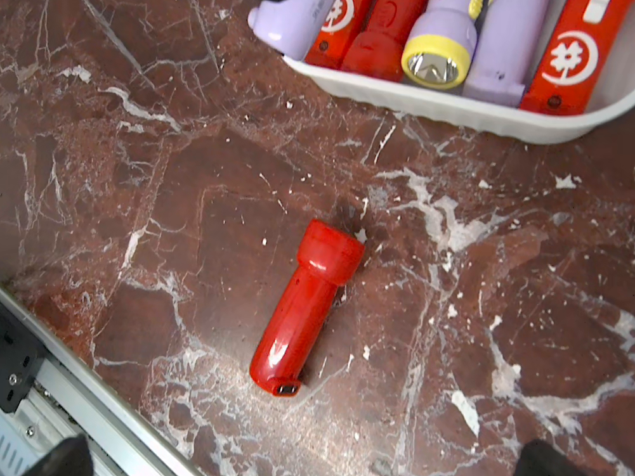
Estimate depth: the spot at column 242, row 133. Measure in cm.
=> 38.3 cm
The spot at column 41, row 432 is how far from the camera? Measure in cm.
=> 40.8 cm
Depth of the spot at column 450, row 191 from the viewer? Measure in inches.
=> 12.5 in
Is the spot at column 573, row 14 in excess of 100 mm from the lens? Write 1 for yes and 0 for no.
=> 1
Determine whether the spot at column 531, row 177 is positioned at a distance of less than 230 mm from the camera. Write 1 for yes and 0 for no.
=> 0
